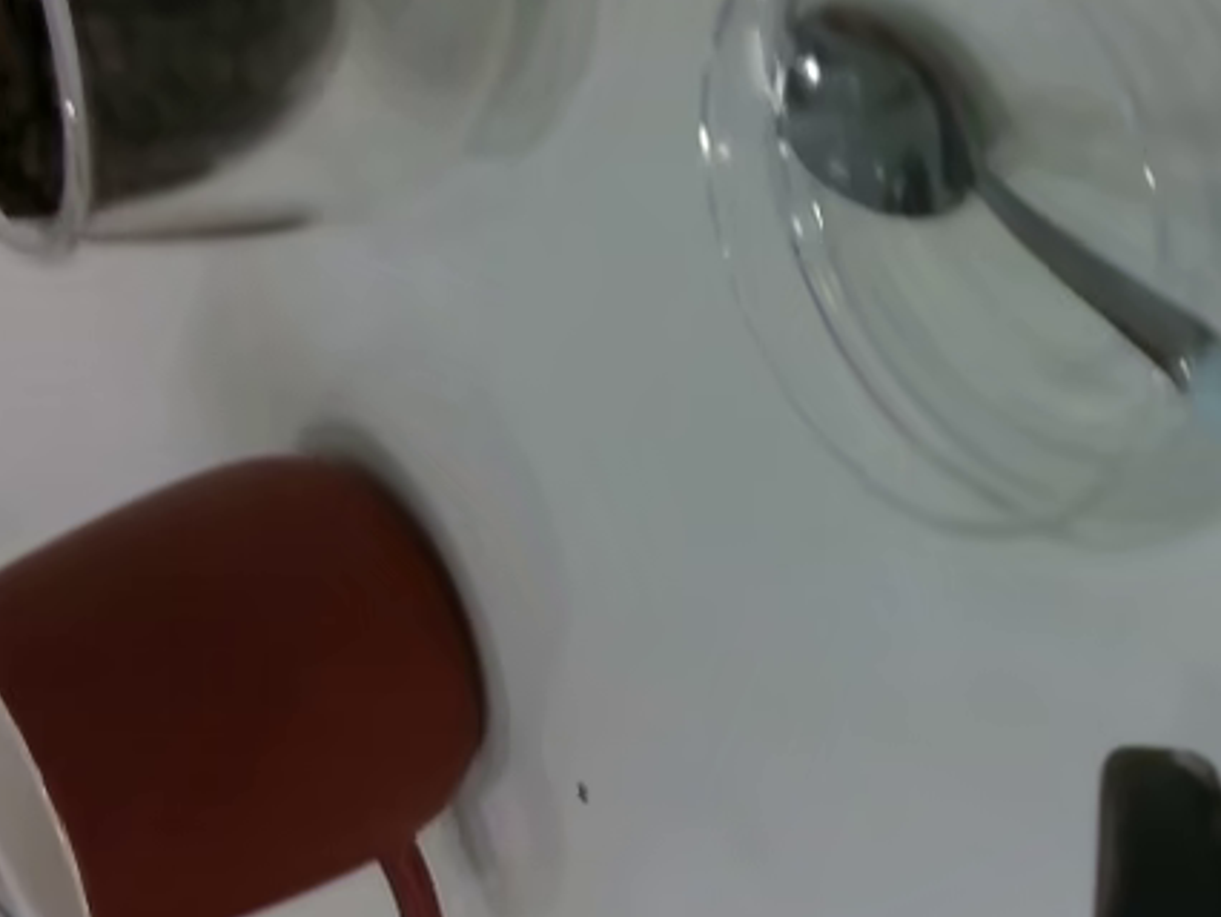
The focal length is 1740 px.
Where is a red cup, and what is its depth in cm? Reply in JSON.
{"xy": [219, 694], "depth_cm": 33.8}
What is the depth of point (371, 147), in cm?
33.6
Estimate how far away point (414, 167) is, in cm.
32.6
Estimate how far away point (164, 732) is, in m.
0.331
